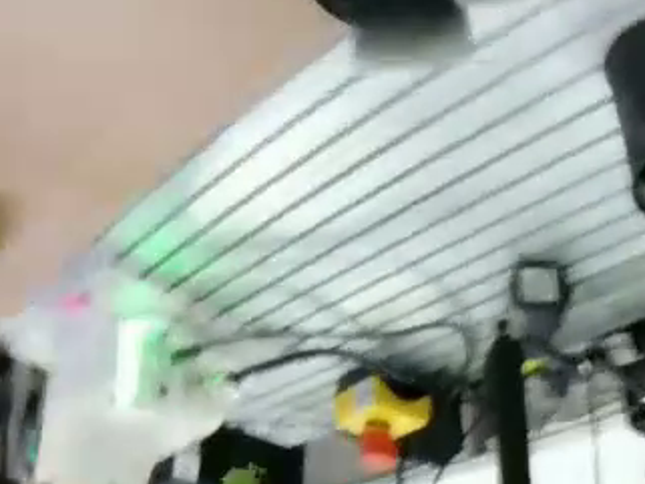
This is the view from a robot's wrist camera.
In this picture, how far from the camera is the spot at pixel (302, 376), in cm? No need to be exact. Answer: 79cm
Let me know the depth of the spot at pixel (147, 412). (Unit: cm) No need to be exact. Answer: 66cm
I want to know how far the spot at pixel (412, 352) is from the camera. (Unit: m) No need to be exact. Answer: 0.73m
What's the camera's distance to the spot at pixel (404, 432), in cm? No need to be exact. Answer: 75cm
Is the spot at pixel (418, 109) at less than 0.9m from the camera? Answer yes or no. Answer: yes
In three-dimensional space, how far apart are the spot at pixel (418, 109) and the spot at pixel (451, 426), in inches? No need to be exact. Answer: 17in
